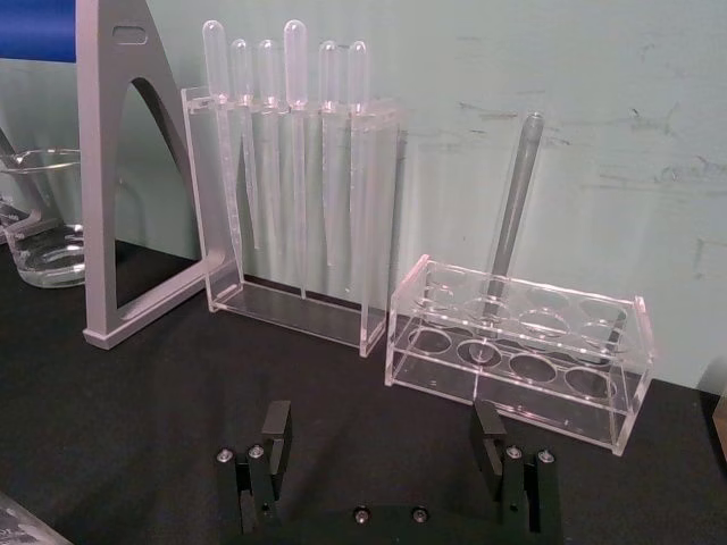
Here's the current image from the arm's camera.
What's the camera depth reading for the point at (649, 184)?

About 284 millimeters from the camera.

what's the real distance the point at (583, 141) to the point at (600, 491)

It comes to 213 millimeters.

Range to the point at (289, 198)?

Maybe 401 millimeters.

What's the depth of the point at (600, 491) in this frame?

Looks like 249 millimeters.

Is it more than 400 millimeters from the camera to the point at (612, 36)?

no

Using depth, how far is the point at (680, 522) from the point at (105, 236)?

~400 millimeters

